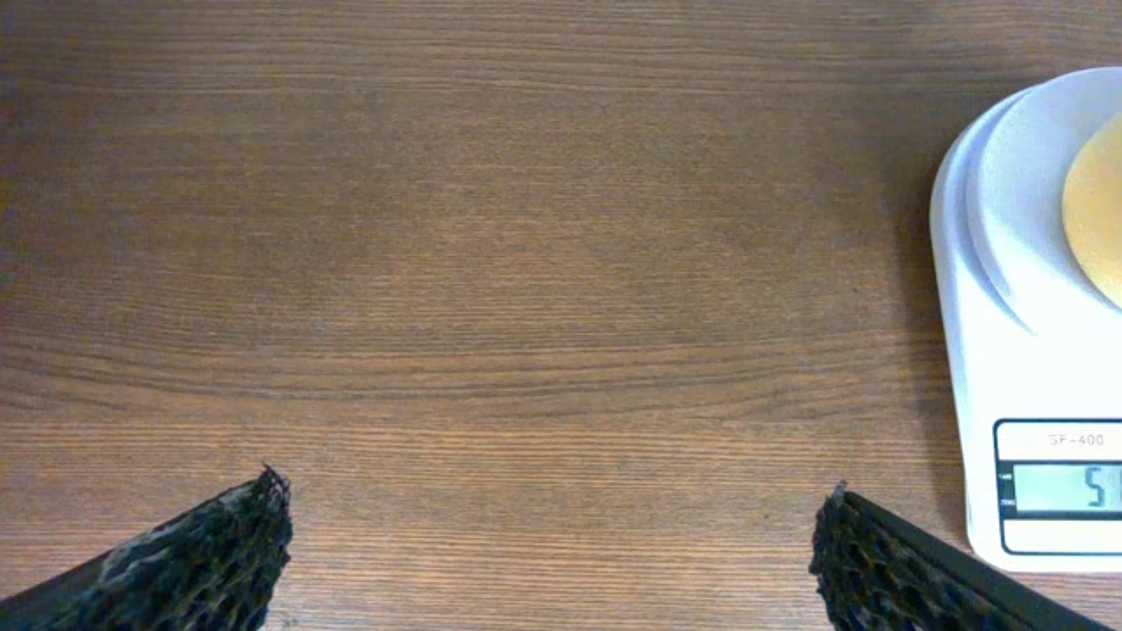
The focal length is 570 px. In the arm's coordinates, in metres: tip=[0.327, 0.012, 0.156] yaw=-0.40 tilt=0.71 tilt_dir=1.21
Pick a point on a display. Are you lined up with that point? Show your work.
Display: pixel (1058, 488)
Where the gripper would land if it went straight down: (571, 483)
Offset right in the picture ≈ 0.203 m
Offset up in the picture ≈ -0.001 m
Picture right, in the arm's axes = (cos(yaw), sin(yaw)) = (cos(-0.40), sin(-0.40)) = (0.921, -0.389)
Picture up, in the arm's axes = (-sin(yaw), cos(yaw)) = (0.389, 0.921)
Move = offset right × picture right + offset up × picture up = 0.203 × (0.921, -0.389) + (-0.001) × (0.389, 0.921) = (0.187, -0.080) m
Goal = tip + move = (0.327, 0.012) + (0.187, -0.080) = (0.514, -0.068) m
Length of the move = √(0.187² + (-0.080)²) = 0.203 m
Lined up (within 0.02 m)? 0.203 ≥ 0.02, so no
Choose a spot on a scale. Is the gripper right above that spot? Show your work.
Scale: pixel (1029, 321)
Where the gripper would land if it went straight down: (571, 483)
Offset right in the picture ≈ 0.196 m
Offset up in the picture ≈ 0.068 m
Picture right, in the arm's axes = (cos(yaw), sin(yaw)) = (cos(-0.40), sin(-0.40)) = (0.921, -0.389)
Picture up, in the arm's axes = (-sin(yaw), cos(yaw)) = (0.389, 0.921)
Move = offset right × picture right + offset up × picture up = 0.196 × (0.921, -0.389) + 0.068 × (0.389, 0.921) = (0.207, -0.014) m
Goal = tip + move = (0.327, 0.012) + (0.207, -0.014) = (0.534, -0.002) m
Length of the move = √(0.207² + (-0.014)²) = 0.207 m
Lined up (within 0.02 m)? 0.207 ≥ 0.02, so no
